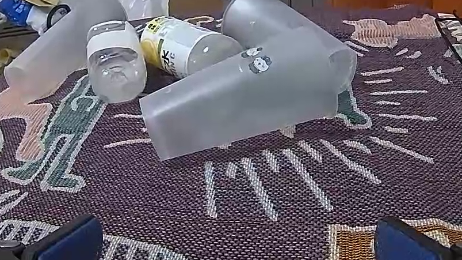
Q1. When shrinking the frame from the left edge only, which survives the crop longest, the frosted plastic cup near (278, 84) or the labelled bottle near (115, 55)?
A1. the frosted plastic cup

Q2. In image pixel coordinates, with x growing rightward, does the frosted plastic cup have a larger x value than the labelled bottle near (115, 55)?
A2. yes

